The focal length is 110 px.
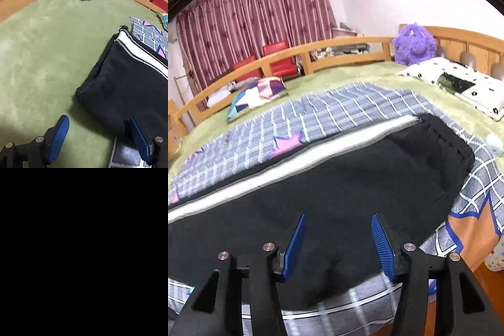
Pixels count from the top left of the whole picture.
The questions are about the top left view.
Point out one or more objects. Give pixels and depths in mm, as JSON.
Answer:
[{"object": "bed", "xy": [33, 38], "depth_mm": 183}]

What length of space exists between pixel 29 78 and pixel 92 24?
22.4 cm

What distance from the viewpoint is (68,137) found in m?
0.106

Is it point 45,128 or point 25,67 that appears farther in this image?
point 25,67

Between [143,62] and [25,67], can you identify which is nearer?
[25,67]

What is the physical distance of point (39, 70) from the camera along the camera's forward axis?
0.477 feet

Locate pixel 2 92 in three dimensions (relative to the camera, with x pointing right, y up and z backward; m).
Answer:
(-0.100, -0.009, -0.112)

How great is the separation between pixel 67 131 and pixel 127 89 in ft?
0.315

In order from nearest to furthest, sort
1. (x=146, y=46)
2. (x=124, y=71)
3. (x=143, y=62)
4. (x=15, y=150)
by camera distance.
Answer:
(x=15, y=150) < (x=124, y=71) < (x=143, y=62) < (x=146, y=46)

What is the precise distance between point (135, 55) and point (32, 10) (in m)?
0.301

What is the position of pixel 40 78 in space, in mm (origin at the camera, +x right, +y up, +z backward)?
(-56, 8, -139)

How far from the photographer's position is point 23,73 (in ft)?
0.444

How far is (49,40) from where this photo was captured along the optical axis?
0.190m

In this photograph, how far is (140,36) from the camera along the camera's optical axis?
0.291 metres

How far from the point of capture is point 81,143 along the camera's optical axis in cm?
10.6

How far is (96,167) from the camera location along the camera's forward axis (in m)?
0.092

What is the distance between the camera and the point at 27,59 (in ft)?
0.492

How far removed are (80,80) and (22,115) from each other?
0.087m
